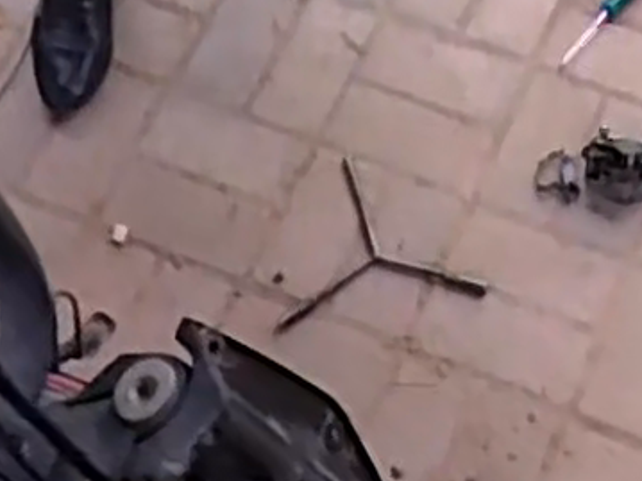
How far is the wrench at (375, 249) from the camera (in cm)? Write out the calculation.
Edges: (274, 329), (487, 285)
Real size parallel to the image plane ≈ 25.2 cm
Size in the image = √((487 - 274)² + (329 - 285)²) = 217 px
Focal length ≈ 1230 px
Distance = focal length × real size / size in the image = 1230 × 25.2 / 217 = 142.8 cm
